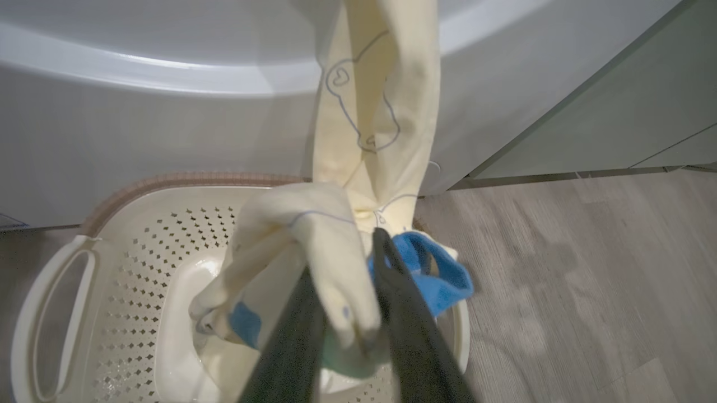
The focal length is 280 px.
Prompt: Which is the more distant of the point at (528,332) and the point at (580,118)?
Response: the point at (528,332)

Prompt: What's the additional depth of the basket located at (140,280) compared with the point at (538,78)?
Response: 2.6 in

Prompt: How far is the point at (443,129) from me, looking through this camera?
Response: 10.4 in

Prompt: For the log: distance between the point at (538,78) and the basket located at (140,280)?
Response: 16.7 in

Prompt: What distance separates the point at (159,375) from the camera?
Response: 11.5 in

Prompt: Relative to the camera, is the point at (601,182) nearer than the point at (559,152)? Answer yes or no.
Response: no

